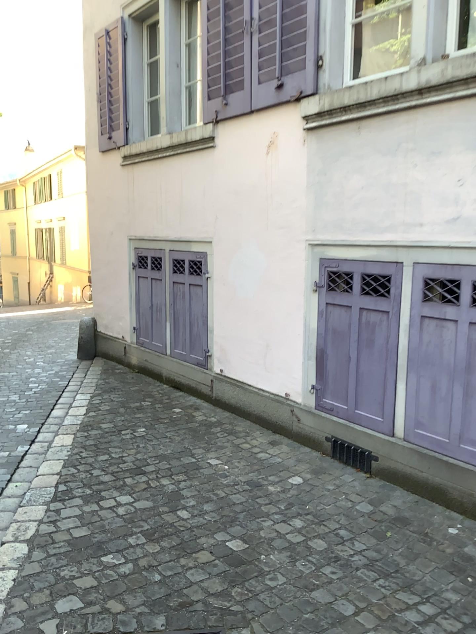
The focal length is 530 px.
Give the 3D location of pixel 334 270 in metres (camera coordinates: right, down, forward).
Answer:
(0.69, -0.32, 3.77)

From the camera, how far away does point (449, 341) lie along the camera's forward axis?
311 centimetres

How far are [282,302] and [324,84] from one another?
1.62 metres

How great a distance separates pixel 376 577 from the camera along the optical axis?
247 centimetres

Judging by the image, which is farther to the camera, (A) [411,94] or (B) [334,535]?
(A) [411,94]

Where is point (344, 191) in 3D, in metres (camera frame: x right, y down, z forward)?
(0.72, -0.85, 3.59)

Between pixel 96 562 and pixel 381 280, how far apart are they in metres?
2.35

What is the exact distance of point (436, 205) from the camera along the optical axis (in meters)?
3.07

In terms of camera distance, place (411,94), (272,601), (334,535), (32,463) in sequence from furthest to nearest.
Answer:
1. (32,463)
2. (411,94)
3. (334,535)
4. (272,601)

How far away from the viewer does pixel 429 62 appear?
3.08 meters

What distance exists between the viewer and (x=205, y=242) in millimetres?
4926

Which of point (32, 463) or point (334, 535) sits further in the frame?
point (32, 463)

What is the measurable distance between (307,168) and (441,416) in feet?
6.35

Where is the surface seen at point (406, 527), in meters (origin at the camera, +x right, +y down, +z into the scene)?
(0.93, 1.18, 2.93)

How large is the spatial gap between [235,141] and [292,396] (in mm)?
2198

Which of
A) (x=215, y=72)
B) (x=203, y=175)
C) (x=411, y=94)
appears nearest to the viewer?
(x=411, y=94)

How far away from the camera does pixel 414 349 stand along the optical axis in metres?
3.32

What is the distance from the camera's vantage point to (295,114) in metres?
3.89

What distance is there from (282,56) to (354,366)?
233cm

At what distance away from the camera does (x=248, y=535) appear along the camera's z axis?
2.74m

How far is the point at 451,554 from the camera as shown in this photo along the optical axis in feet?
8.86

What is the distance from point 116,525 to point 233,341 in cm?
228

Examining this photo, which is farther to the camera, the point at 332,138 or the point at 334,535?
the point at 332,138
